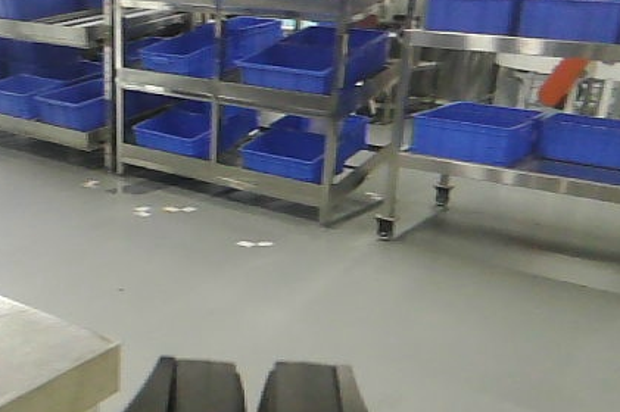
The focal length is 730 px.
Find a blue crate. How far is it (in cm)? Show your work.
Pixel: (570, 137)
Edge pixels: (591, 165), (598, 118)
Apparent size = √((598 − 591)² + (165 − 118)²) = 48 px
Actual size ≈ 18.8 cm
Depth = focal length × actual size ÷ apparent size = 730 × 18.8 ÷ 48 = 285.9 cm
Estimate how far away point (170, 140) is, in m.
3.539
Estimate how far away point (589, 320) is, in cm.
234.1
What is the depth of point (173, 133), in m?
3.842
